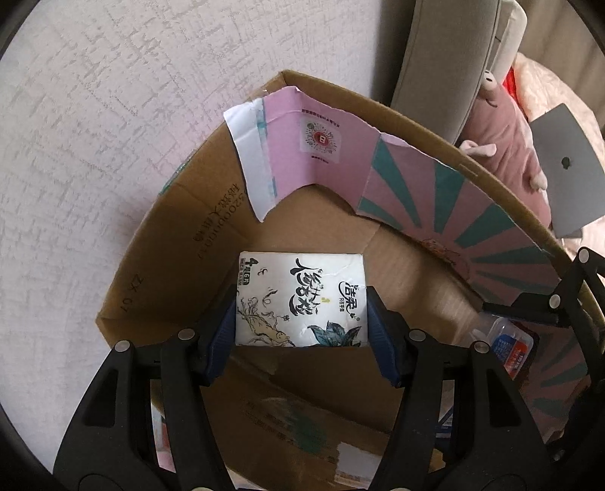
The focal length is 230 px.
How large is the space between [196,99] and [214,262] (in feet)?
0.376

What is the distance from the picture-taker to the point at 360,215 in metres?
0.186

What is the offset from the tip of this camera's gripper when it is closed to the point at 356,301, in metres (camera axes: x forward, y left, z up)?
(-0.024, -0.026, 0.006)

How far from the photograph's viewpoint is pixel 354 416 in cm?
14.4

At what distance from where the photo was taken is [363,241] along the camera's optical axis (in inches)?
7.24

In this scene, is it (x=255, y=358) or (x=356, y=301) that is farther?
(x=255, y=358)

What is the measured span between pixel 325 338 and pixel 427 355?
0.156ft

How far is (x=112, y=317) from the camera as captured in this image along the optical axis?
9.5 cm

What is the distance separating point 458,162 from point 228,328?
133 mm

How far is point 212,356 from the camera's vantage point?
70 millimetres

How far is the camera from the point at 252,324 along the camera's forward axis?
101 millimetres

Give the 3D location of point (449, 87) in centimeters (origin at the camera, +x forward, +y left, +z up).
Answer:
(20.4, -18.6, 19.6)

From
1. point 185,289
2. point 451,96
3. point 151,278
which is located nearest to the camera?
point 151,278

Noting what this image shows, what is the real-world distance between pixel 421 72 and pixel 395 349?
0.315 meters

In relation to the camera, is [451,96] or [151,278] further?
[451,96]

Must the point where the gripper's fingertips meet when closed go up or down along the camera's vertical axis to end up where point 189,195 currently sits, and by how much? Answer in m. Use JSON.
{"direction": "up", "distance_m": 0.061}

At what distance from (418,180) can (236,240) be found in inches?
5.31

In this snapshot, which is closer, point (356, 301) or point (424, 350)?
point (424, 350)

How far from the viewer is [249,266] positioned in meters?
0.113

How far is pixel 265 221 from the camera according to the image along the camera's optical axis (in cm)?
19.6

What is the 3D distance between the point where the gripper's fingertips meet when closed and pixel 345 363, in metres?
0.074

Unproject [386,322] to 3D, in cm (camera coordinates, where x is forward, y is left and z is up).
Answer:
(8.6, -3.4, -3.3)

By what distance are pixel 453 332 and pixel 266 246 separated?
0.574ft

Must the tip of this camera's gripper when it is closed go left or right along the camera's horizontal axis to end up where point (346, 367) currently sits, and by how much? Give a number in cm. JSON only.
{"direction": "right", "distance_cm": 3.4}

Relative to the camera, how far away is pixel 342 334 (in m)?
0.100

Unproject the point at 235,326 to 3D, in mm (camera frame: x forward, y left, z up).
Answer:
(100, 32, -40)

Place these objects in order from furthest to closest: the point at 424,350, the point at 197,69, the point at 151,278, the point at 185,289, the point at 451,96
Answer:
the point at 451,96 → the point at 185,289 → the point at 151,278 → the point at 197,69 → the point at 424,350
